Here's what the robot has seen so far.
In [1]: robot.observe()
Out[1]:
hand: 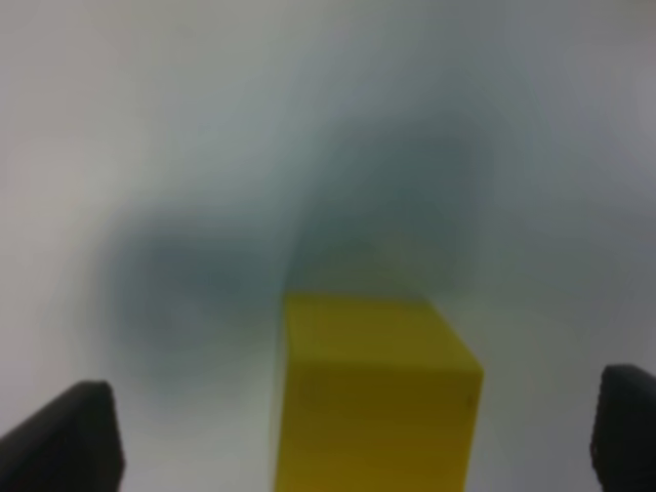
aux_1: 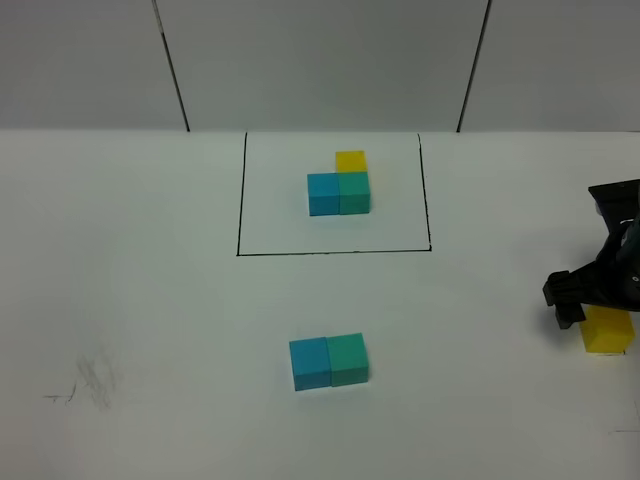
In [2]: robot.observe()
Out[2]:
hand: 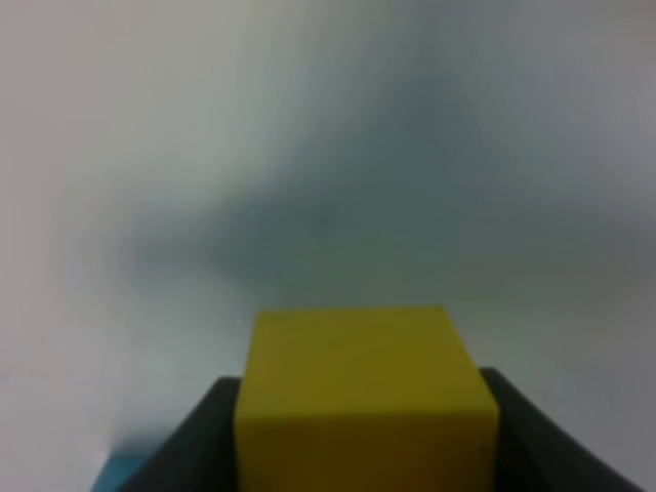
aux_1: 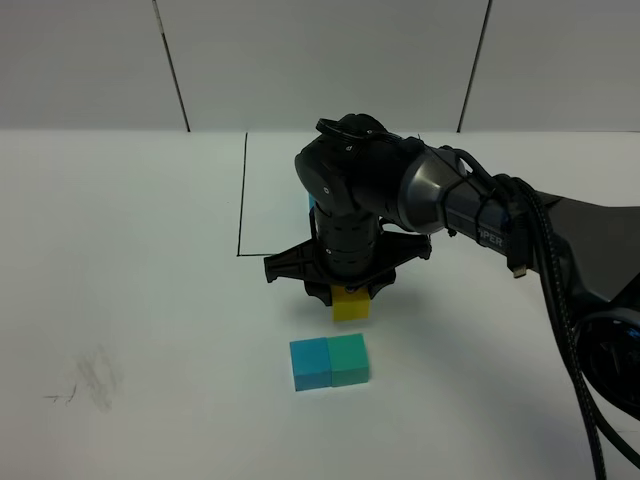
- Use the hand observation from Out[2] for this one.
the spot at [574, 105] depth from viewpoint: 0.159 m.
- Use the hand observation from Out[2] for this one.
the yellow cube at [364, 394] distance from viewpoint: 0.106 m.
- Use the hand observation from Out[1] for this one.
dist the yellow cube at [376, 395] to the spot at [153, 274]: 0.063 m.
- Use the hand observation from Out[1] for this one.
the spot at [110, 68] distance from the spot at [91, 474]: 0.084 m.
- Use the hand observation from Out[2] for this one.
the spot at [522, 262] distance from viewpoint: 0.168 m.
